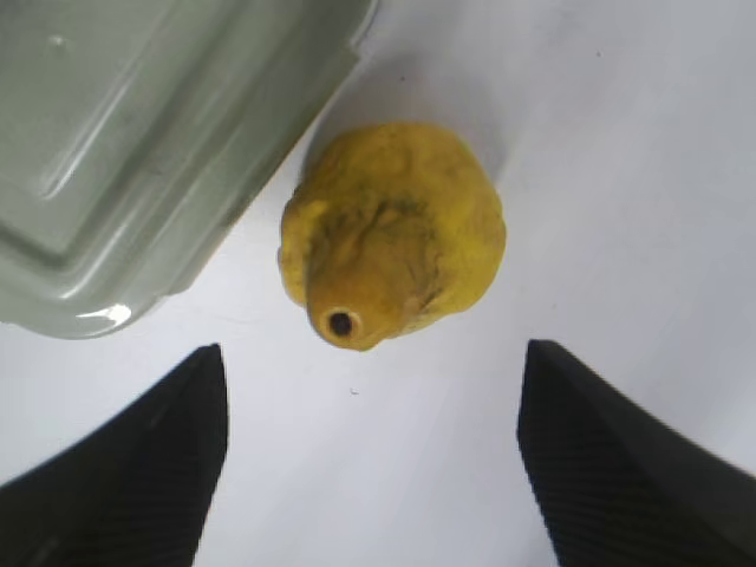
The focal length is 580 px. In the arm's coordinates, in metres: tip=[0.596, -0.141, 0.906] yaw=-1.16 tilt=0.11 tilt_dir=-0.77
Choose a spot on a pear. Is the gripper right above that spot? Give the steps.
Pear: pixel (397, 236)
Spot straight below the gripper: (366, 345)
Error right in the picture ≈ 0.010 m
Error up in the picture ≈ 0.020 m
Picture right, in the arm's axes = (cos(yaw), sin(yaw)) = (cos(-1.16), sin(-1.16)) = (0.399, -0.917)
Picture up, in the arm's axes = (-sin(yaw), cos(yaw)) = (0.917, 0.399)
Move = error right × picture right + error up × picture up = 0.010 × (0.399, -0.917) + 0.020 × (0.917, 0.399) = (0.022, -0.001) m
New position = tip + move = (0.596, -0.141) + (0.022, -0.001) = (0.618, -0.142) m
Length of the move = √(0.022² + (-0.001)²) = 0.022 m
Lined up (within 0.02 m)? 0.022 ≥ 0.02, so no
